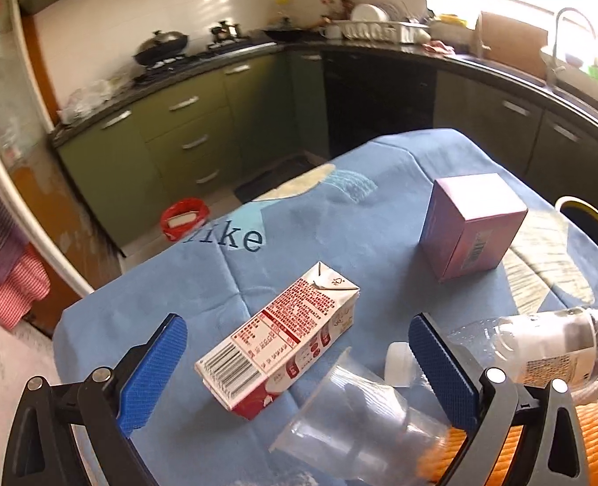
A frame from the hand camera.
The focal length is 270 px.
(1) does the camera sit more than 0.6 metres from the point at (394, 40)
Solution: Yes.
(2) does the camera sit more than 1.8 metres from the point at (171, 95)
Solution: No.
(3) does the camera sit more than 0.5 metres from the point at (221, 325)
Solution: No.
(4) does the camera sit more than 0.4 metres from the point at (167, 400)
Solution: No.
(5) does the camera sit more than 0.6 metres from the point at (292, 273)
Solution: No.
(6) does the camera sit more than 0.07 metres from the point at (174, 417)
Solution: Yes.
